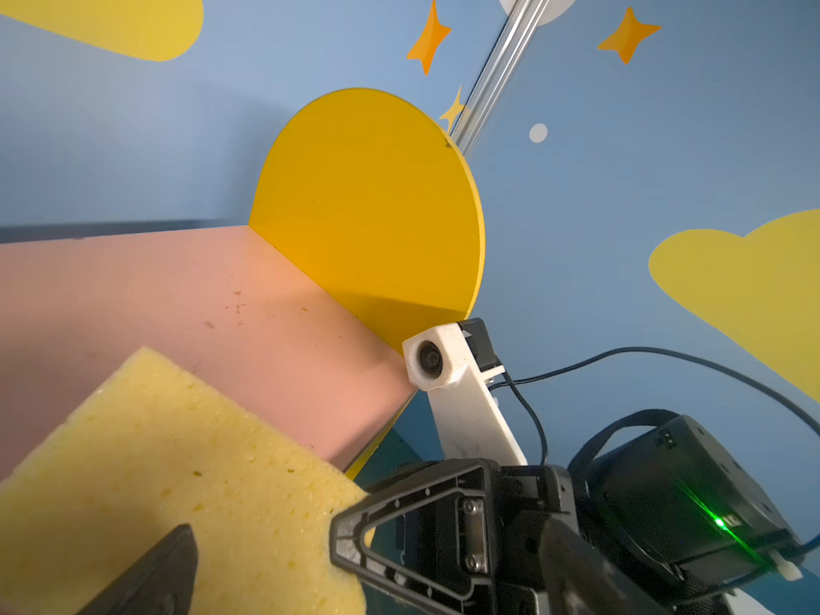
Is the breadth of the yellow board @ (368,210) smaller than 300 millimetres?
(A) Yes
(B) No
Answer: A
In this picture, how far from the camera is the pink board @ (9,325)?
(A) 151 millimetres
(B) 105 millimetres
(C) 73 millimetres
(D) 50 millimetres
Answer: A
Does the sponge or the yellow board @ (368,210) sit farther from the camera?
(A) the yellow board
(B) the sponge
Answer: A
